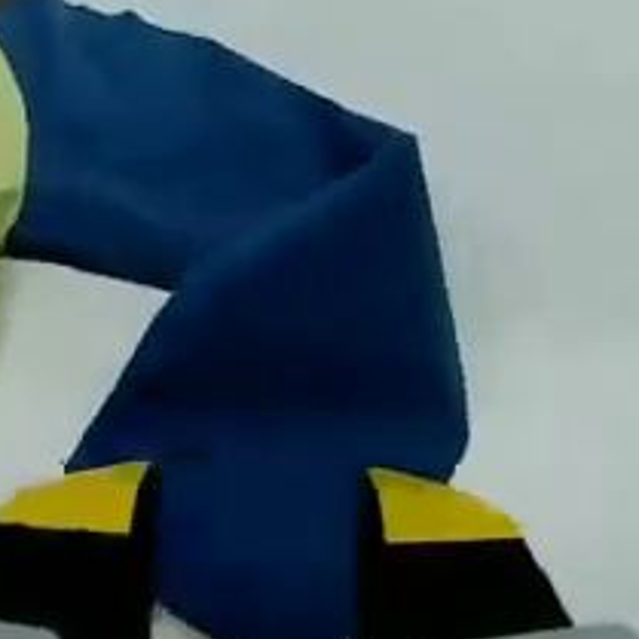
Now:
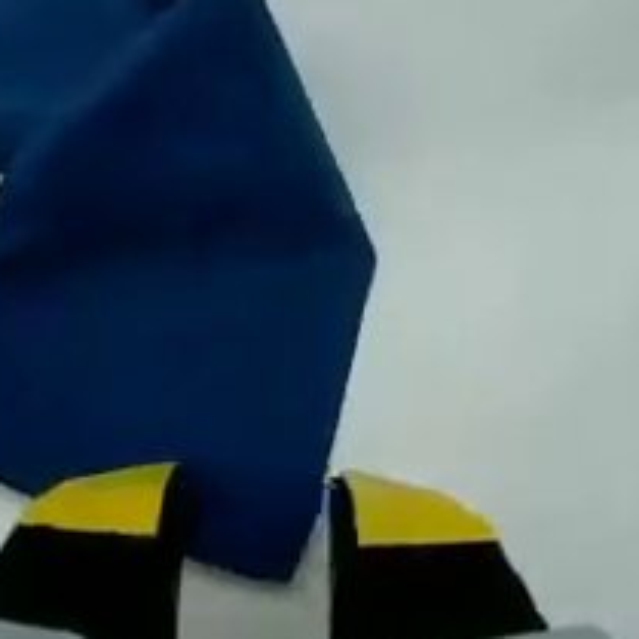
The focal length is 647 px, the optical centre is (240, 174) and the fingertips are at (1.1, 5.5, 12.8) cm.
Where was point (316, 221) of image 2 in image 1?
[425, 403]
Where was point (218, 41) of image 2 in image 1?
[377, 221]
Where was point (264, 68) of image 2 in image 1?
[412, 253]
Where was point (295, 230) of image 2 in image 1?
[407, 400]
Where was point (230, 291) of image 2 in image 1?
[340, 445]
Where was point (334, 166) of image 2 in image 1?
[455, 355]
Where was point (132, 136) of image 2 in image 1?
[288, 294]
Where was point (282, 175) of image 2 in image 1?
[406, 360]
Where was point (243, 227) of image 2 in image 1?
[364, 391]
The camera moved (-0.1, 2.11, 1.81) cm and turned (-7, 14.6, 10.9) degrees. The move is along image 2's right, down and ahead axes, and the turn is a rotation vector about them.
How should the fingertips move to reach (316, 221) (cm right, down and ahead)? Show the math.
Same point in image 1: (425, 403)
Lens distortion: too large to triangulate
Depth ≈ 15.6 cm
Right of the camera = (x - centre x) * depth / focal length = (316 - 240) * 15.6 / 647 = 1.8 cm
Down from the camera = (y - centre y) * depth / focal length = (221 - 174) * 15.6 / 647 = 1.1 cm
From the fingertips = (right, down, depth) - fingertips = (1.8, 1.1, 15.6) - (1.1, 5.5, 12.8) = (0.7, -4.4, 2.8) cm
Between the fingers? no
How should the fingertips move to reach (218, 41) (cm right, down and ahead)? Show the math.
Same point in image 1: (377, 221)
Lens distortion: small
With the camera's turn undone = (377, 221) rotated by (7, -14.6, -10.9) degrees = (210, 131)
Disparity in y = 131 - 41 = 90 px
Pixels from centre = 131 - 174 = -43 px
Depth = (focal length * move down - pixels from centre * move ahead) / disparity = (647 * 2.11 - (-43) * 1.81) / 90 = (1365.17 - (-77.83)) / 90 = 1443 / 90 = 16.0 cm
Right of the camera = (x - centre x) * depth / focal length = (218 - 240) * 16.0 / 647 = -0.5 cm
Down from the camera = (y - centre y) * depth / focal length = (41 - 174) * 16.0 / 647 = -3.3 cm
From the fingertips = (right, down, depth) - fingertips = (-0.5, -3.3, 16.0) - (1.1, 5.5, 12.8) = (-1.6, -8.8, 3.2) cm
Between the fingers? no
